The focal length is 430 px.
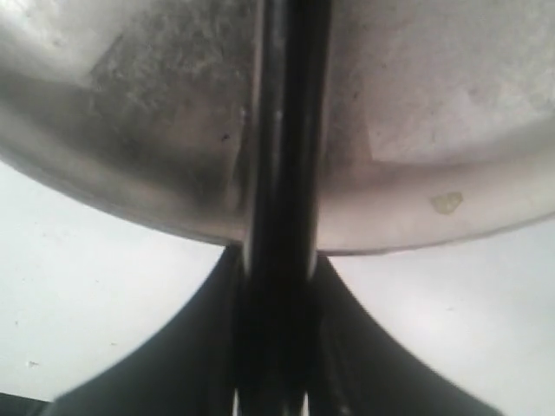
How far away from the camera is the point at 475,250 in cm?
17.1

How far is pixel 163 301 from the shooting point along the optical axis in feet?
0.614

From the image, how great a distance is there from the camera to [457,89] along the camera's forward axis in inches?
4.81

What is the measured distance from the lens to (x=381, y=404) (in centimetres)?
6.1

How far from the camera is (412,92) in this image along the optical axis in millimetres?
121

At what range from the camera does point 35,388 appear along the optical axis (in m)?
0.221

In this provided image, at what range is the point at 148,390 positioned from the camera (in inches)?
2.43

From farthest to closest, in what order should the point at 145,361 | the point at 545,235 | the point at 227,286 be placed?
the point at 545,235, the point at 227,286, the point at 145,361

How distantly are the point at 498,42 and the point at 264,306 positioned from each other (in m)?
0.093

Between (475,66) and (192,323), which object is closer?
(192,323)

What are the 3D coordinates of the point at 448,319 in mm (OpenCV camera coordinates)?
(78, 59, 194)

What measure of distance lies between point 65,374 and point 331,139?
0.183m

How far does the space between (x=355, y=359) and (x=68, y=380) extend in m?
0.199

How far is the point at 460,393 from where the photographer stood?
62 mm

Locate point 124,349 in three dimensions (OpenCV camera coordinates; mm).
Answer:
(-72, 77, 204)

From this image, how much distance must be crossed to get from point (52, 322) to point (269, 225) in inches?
5.71

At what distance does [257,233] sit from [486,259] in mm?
117

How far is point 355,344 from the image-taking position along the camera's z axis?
0.249 ft

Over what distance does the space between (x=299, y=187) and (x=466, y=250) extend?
104 millimetres

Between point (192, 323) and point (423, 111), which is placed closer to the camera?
point (192, 323)

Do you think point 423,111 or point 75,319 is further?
point 75,319

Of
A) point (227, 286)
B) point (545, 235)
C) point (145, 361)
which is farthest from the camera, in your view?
point (545, 235)

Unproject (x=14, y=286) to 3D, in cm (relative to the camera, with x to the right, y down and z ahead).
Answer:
(-10.9, 4.1, 18.0)
